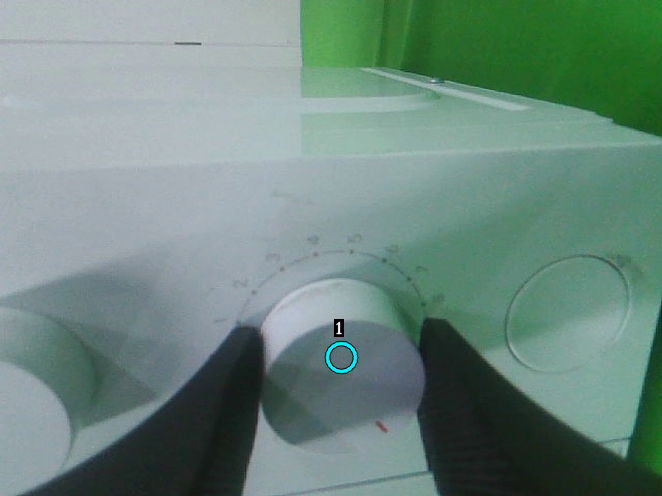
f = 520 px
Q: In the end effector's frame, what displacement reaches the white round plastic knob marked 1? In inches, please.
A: right by 0.1, then up by 0.4, then back by 0.5
